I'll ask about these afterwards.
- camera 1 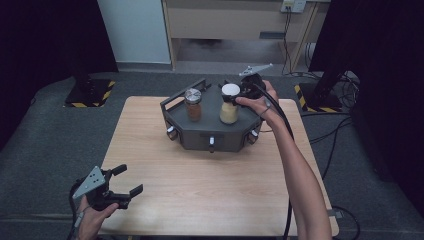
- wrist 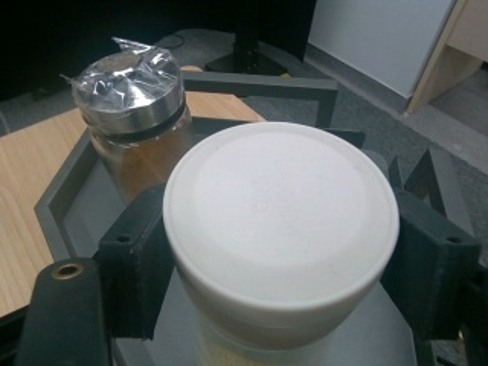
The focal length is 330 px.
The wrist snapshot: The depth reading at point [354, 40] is 5.4 feet.
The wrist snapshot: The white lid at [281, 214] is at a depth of 0.3 feet.
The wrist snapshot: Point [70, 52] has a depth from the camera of 4.9 feet.
